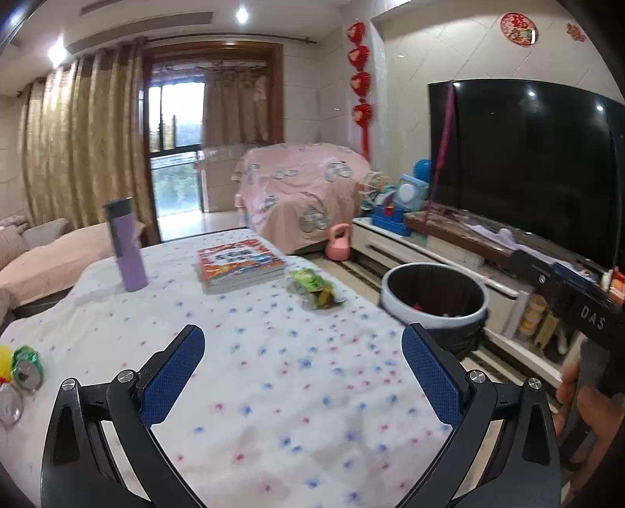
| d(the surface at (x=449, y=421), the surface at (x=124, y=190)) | 2.4 m. |
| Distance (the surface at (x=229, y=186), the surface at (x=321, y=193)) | 2.3 m. |
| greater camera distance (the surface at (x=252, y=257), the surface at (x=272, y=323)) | The surface at (x=252, y=257). |
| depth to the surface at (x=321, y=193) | 1.6 m. |
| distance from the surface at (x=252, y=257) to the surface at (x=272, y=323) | 0.2 m. |
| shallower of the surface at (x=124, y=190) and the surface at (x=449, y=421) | The surface at (x=449, y=421). |
